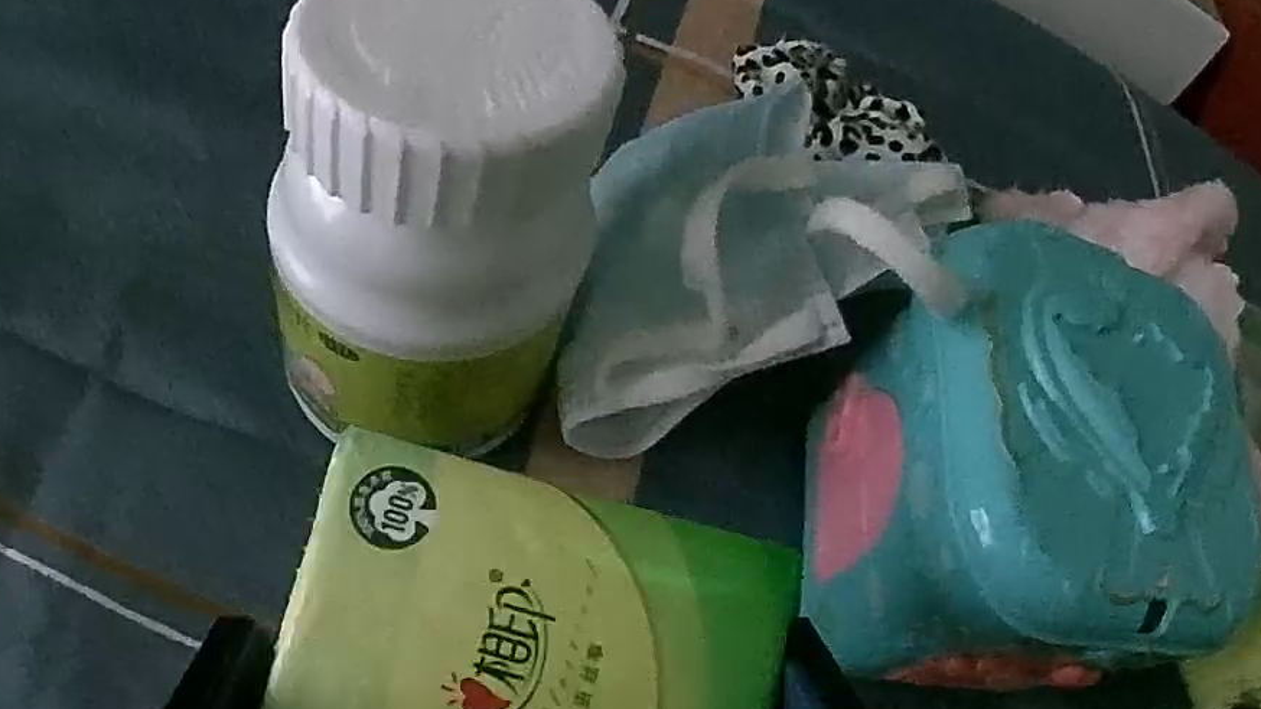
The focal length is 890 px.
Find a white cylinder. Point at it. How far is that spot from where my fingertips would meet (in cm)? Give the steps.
Where the fingertips would meet: at (503, 636), depth ≈ 13.1 cm
White cylinder: at (449, 80), depth ≈ 11.6 cm
Ahead = object depth − fingertip depth = 11.6 − 13.1 = -1.5 cm
Right of the fingertips ≈ -0.7 cm
Down from the fingertips ≈ -7.9 cm
Straight-line distance = √(ahead² + right² + down²) = √((-1.5)² + (-0.7)² + (-7.9)²) = 8.1 cm
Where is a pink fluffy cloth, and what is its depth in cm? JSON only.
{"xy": [1178, 237], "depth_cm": 20.2}
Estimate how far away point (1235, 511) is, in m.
0.126
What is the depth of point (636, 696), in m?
0.100
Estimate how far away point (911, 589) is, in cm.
14.3
